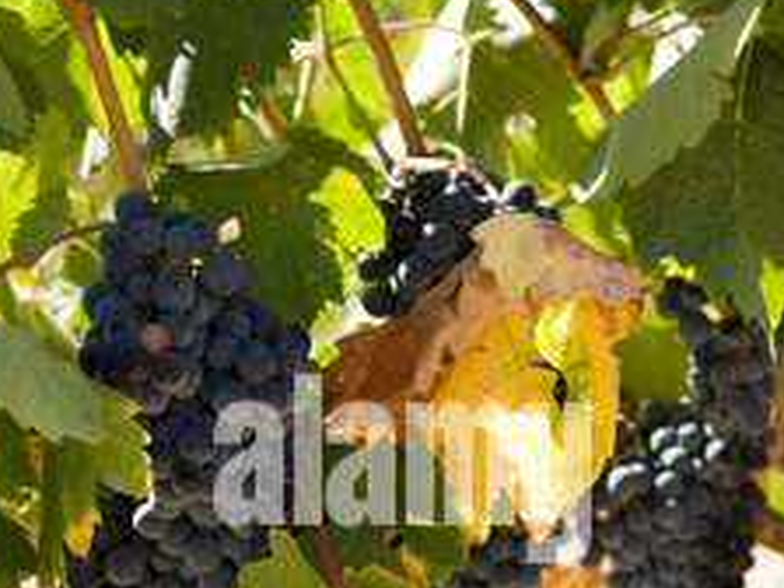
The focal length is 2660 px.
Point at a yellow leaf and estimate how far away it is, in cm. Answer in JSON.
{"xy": [502, 369], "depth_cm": 88.1}
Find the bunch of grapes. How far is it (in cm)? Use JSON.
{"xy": [176, 530], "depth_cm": 86.4}
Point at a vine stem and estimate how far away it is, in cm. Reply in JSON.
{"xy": [344, 85], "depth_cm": 98.7}
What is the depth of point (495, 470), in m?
0.88
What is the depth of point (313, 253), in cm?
89.7
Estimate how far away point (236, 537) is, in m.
0.86
